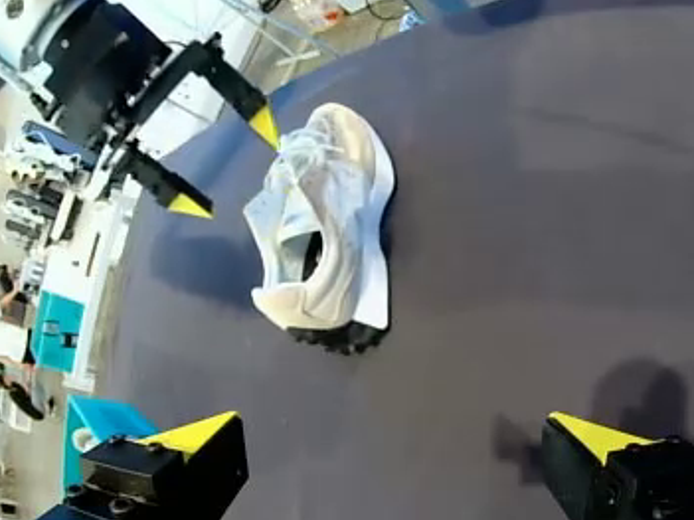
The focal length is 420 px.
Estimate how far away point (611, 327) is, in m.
0.279
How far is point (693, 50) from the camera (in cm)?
28.8
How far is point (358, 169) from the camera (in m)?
0.419
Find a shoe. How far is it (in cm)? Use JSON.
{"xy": [313, 218], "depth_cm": 37.9}
